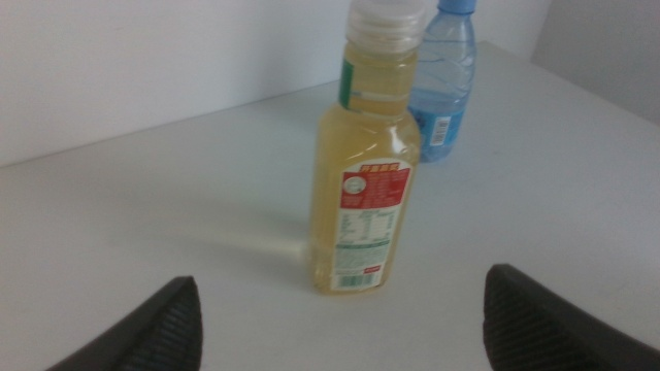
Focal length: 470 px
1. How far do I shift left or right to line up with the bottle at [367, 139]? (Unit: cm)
right 1.7 centimetres
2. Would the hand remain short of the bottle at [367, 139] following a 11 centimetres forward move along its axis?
yes
